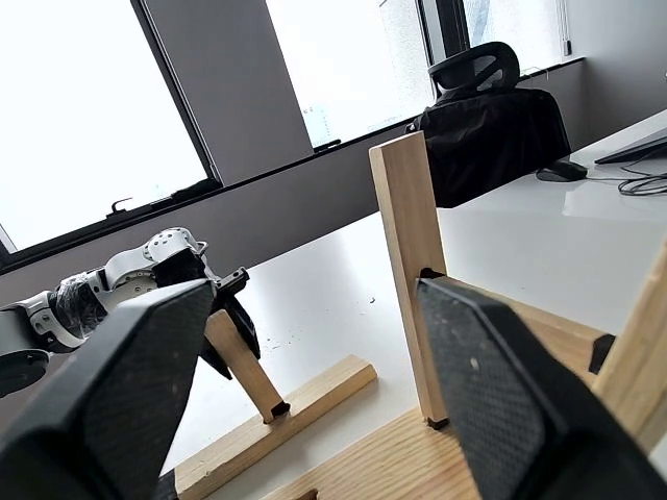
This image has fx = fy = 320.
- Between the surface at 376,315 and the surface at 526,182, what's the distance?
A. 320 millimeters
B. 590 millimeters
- B
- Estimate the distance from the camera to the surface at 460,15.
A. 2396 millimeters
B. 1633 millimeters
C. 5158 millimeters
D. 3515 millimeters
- B
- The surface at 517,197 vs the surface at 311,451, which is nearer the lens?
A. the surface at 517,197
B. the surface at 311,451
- B
